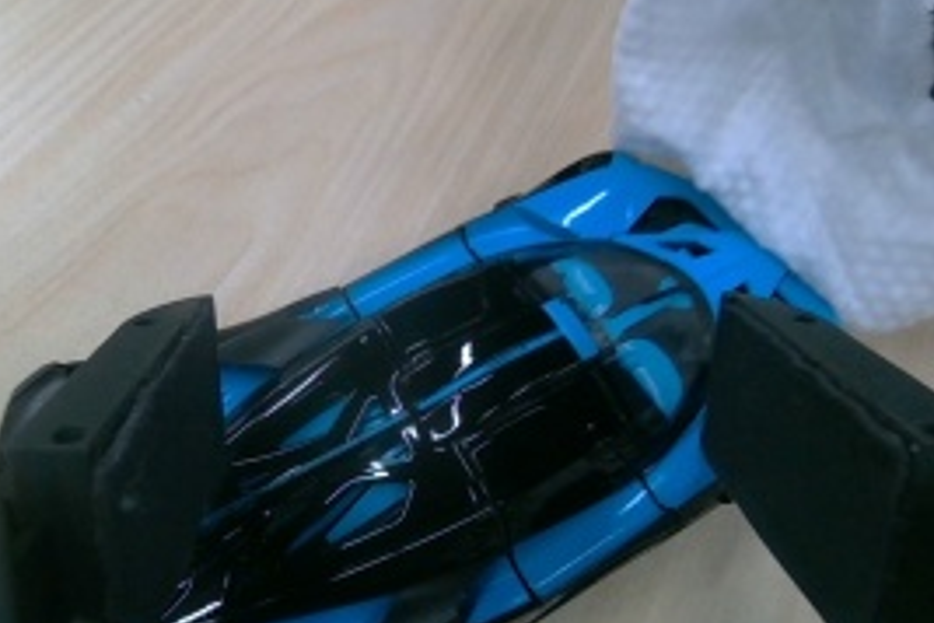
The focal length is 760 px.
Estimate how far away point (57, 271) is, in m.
0.17
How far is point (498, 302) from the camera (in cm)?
12.8
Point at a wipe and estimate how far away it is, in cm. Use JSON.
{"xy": [907, 194], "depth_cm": 14.5}
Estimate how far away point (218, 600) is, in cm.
10.6
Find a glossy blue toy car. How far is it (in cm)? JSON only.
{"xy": [467, 397], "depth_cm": 11.7}
